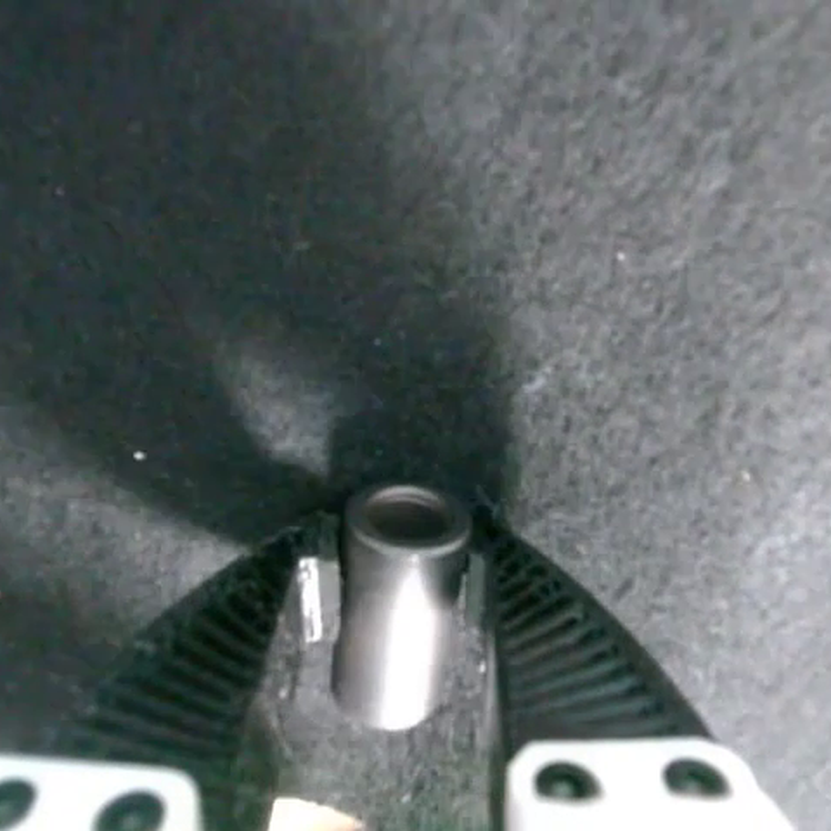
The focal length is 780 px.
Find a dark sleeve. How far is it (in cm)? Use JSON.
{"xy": [399, 610], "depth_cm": 11.7}
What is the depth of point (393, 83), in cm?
10.5
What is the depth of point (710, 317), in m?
0.119
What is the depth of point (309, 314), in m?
0.120
